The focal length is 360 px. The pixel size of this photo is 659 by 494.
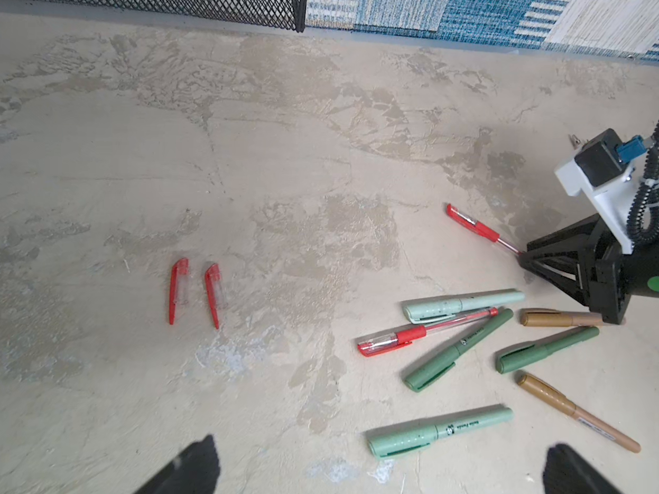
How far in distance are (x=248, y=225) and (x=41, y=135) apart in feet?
0.619

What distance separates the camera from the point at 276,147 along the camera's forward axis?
15.24 inches

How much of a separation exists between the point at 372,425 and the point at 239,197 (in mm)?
228

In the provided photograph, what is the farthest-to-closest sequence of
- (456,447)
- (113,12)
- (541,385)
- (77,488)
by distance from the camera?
(113,12), (541,385), (456,447), (77,488)

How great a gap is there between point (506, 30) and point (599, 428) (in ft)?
1.794

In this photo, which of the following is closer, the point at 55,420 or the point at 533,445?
the point at 55,420

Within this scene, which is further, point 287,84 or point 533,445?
point 287,84

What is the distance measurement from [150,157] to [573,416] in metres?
0.462

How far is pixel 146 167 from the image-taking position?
35.5 centimetres

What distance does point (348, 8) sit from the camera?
19.16 inches

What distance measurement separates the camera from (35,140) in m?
0.350

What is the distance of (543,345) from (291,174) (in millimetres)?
304

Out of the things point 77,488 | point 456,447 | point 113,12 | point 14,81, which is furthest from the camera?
point 113,12

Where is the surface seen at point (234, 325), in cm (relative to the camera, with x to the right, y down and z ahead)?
(-7.6, 6.2, 30.7)

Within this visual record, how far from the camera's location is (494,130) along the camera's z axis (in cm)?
45.5

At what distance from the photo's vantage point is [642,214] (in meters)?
0.250

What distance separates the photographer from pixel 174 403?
10.98 inches

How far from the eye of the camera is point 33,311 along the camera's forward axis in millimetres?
293

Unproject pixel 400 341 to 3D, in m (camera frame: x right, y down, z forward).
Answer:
(0.065, 0.080, 0.312)

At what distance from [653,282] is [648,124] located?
43.0 cm

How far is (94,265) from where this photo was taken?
1.027 ft

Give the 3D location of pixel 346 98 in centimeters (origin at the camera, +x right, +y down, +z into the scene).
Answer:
(2.3, -16.5, 43.2)

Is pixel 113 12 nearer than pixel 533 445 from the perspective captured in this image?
No
